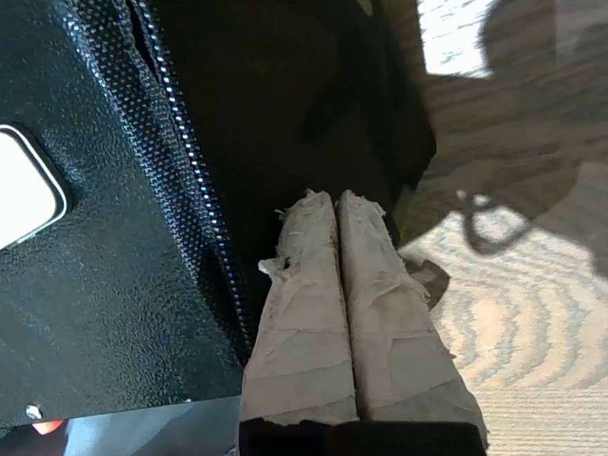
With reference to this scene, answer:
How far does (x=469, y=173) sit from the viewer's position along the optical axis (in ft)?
0.81

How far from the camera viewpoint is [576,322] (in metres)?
0.26

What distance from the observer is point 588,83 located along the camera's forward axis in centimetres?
21.0

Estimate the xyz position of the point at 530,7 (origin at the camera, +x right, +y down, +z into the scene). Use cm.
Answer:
(10.0, -9.8, 19.9)

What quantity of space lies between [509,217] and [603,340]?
3.75 inches

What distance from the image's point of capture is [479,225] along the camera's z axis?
259 millimetres

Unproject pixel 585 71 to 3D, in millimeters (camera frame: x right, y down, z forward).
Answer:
(130, -72, 208)

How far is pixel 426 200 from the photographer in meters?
0.26

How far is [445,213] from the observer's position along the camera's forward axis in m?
0.26

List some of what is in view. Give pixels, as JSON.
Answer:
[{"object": "case", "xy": [57, 295]}]

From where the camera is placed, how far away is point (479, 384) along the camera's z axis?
314mm

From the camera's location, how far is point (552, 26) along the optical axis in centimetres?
20.2
